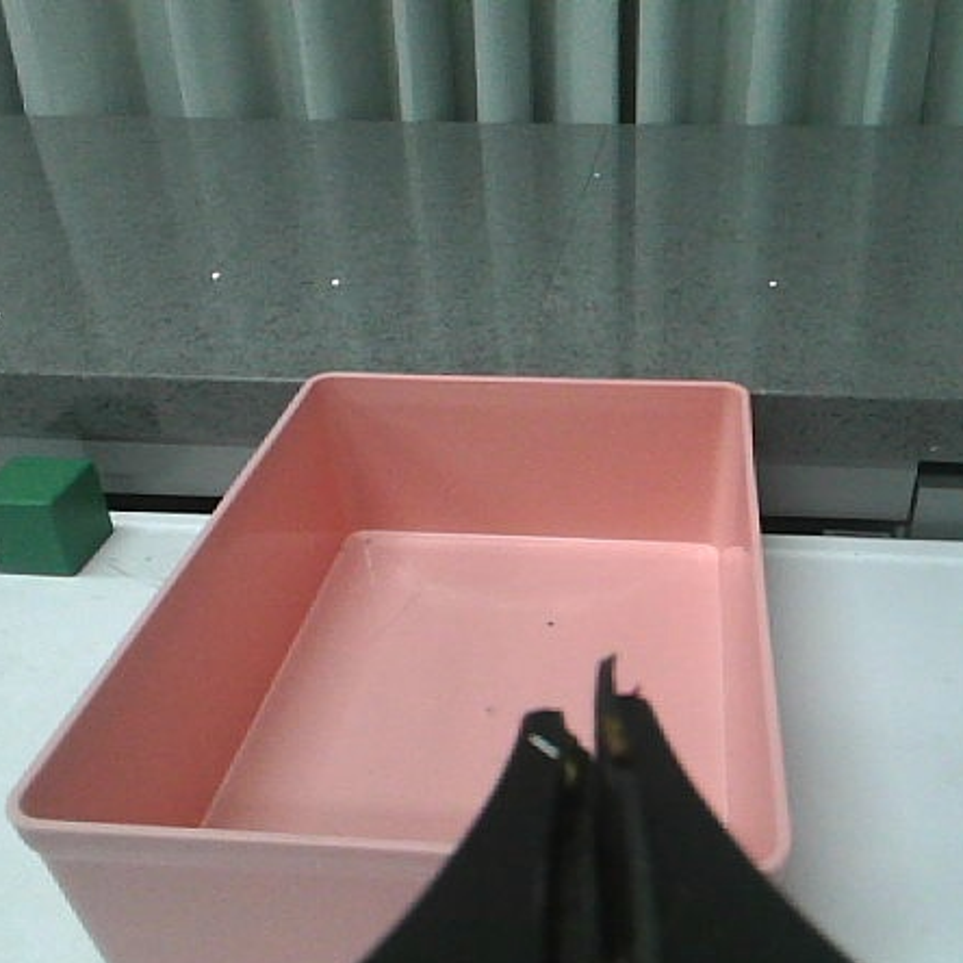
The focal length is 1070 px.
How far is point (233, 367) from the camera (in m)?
0.617
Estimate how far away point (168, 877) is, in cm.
32.9
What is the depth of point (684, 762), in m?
0.471
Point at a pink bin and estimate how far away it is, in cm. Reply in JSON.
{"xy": [419, 569], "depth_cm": 59.7}
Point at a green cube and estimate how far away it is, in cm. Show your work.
Location: (40, 510)
Edge pixels: (40, 458), (40, 573)
Apparent size = 573 - 458 = 115 px
Actual size ≈ 6.6 cm
Depth = focal length · actual size / apparent size = 1070 · 6.6 / 115 = 61.4 cm
